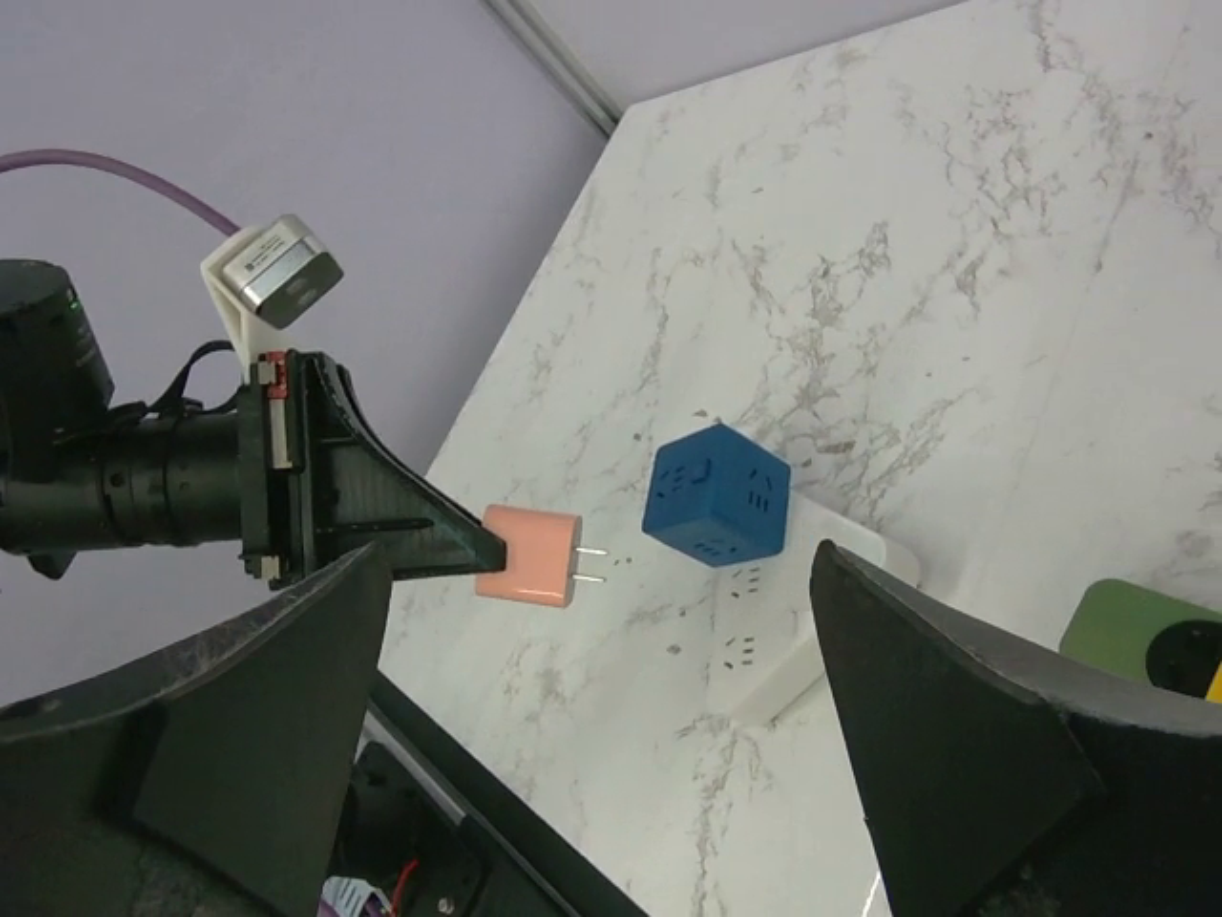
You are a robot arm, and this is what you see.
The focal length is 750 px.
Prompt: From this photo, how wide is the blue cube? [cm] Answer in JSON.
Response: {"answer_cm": 8.1}

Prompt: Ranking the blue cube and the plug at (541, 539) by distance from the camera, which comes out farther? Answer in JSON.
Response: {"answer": "blue cube"}

